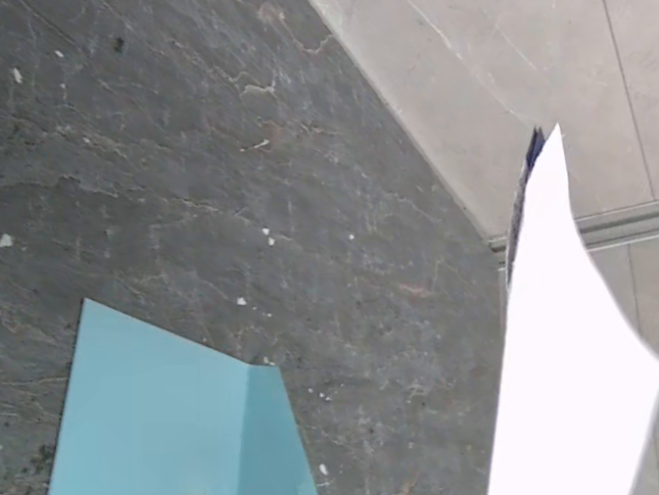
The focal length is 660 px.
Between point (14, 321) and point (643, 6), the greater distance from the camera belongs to point (643, 6).
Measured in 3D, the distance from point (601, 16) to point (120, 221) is 45.0 cm.
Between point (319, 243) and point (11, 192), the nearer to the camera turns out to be point (11, 192).
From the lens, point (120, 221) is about 36.0 cm away.
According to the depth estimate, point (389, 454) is 53.1 cm from the camera.
